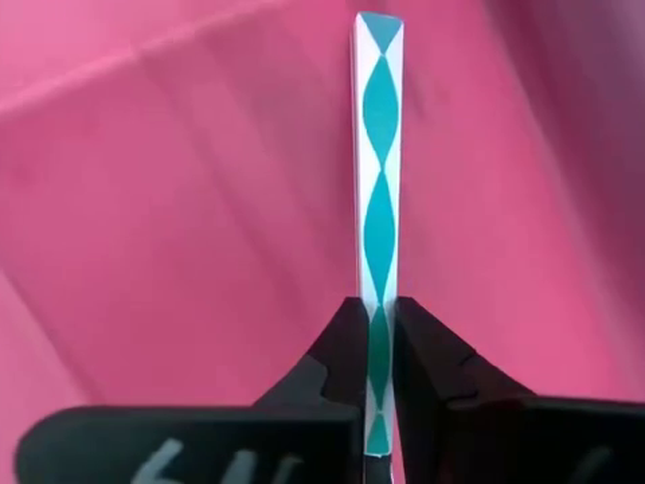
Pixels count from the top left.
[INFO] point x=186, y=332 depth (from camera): 5.1 inches
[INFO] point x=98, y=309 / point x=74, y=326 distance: 0.3 inches
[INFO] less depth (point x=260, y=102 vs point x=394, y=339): Point x=394, y=339
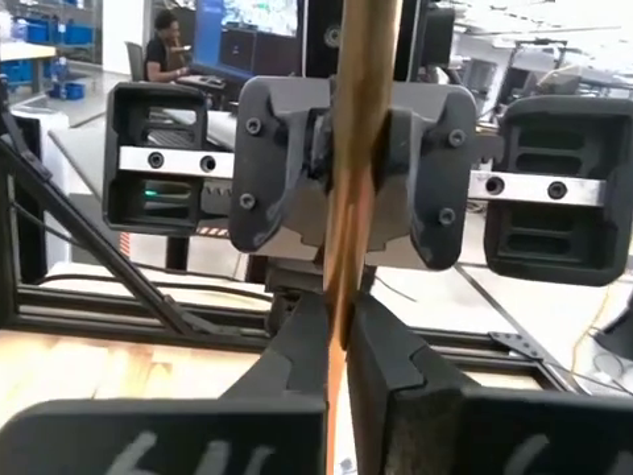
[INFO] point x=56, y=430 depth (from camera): 1.3 inches
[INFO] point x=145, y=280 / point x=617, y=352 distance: 107.2 inches
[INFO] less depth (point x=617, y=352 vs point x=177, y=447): Point x=177, y=447
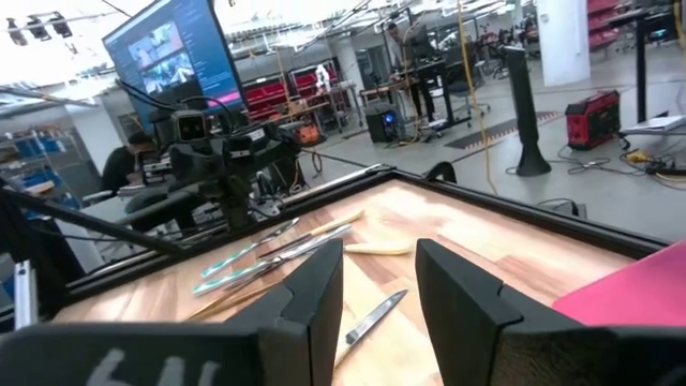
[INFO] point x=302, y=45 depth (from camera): 196.1 inches
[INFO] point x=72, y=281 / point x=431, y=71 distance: 169.6 inches
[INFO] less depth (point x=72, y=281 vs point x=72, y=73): Point x=72, y=281
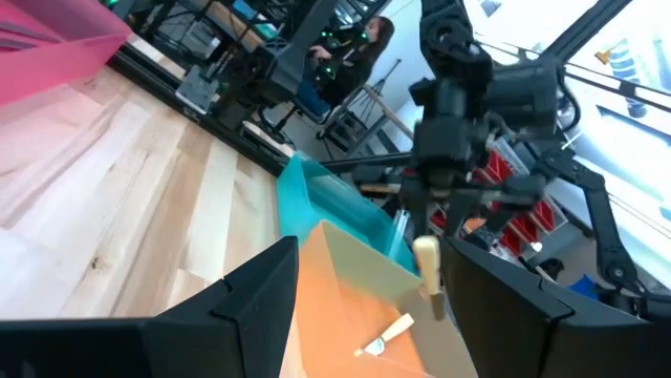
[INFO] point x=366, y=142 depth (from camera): 175.0 inches
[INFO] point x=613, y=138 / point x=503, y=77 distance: 183.4 inches
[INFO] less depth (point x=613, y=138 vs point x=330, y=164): Point x=330, y=164
